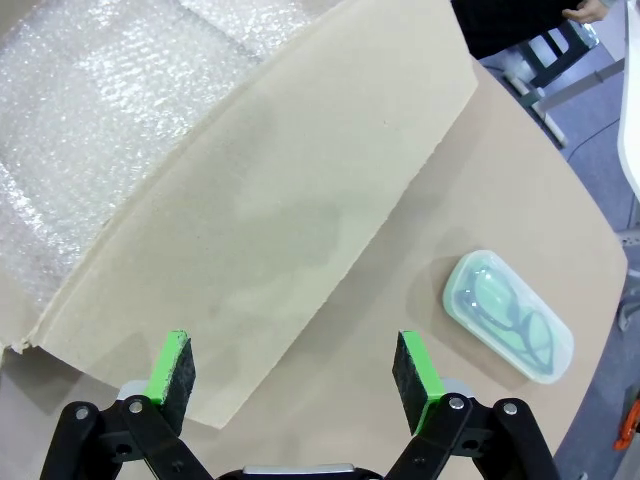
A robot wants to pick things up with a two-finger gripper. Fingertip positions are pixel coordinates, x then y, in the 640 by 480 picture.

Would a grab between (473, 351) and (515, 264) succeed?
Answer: Yes

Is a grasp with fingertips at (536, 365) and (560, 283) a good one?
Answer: No

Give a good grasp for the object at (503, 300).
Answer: [[495, 364], [519, 270]]

